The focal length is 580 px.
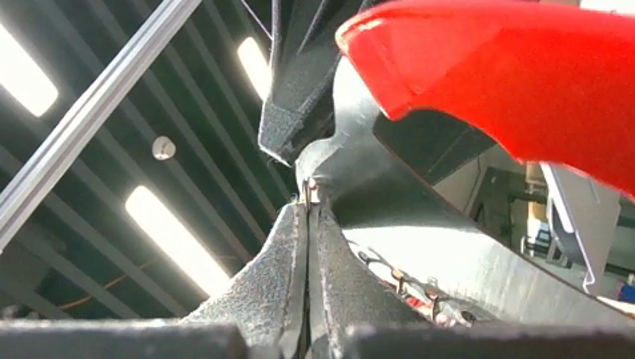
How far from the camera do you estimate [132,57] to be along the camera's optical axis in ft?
2.608

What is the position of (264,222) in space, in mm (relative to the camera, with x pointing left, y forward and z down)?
(323, 3500, 259)

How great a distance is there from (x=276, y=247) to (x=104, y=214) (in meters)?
2.413

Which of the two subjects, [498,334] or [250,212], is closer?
[498,334]

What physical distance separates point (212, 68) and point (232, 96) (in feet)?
0.767

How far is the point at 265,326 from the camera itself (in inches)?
3.00

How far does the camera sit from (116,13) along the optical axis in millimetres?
2163

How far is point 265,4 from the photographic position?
276mm

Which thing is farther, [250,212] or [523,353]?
[250,212]

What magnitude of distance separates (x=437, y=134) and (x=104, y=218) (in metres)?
2.382

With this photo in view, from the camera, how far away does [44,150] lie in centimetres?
69.2

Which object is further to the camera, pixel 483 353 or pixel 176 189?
pixel 176 189

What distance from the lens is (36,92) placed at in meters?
1.867

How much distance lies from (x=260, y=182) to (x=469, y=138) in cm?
313.7

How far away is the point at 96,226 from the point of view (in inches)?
92.17

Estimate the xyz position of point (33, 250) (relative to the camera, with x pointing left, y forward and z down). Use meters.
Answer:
(1.029, 2.086, 0.257)

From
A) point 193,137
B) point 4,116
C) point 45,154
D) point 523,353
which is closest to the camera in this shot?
point 523,353

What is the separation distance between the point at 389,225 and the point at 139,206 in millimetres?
2439

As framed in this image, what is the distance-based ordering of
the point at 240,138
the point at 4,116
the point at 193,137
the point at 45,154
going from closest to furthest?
1. the point at 45,154
2. the point at 4,116
3. the point at 193,137
4. the point at 240,138

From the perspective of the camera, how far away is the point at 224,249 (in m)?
3.195

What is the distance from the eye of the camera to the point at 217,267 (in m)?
3.001

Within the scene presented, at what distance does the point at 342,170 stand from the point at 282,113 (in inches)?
0.85

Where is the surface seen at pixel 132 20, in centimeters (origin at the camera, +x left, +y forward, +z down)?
(72.7, 221.7, -62.5)
